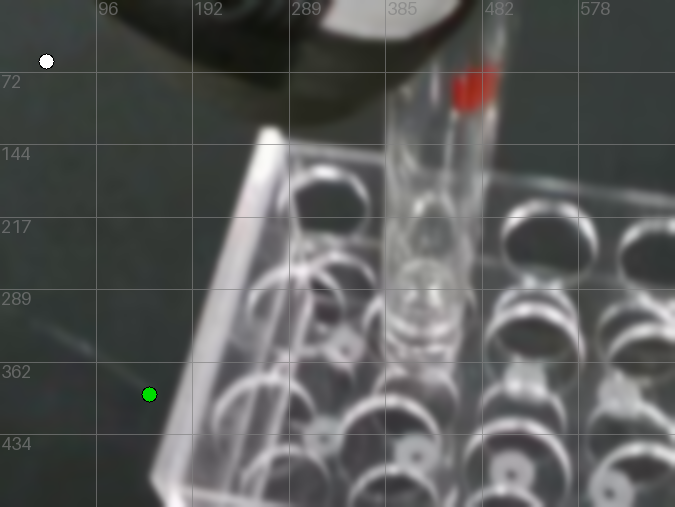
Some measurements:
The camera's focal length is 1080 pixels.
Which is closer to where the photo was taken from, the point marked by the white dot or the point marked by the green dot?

The point marked by the green dot.

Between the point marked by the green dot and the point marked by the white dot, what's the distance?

4.9 inches.

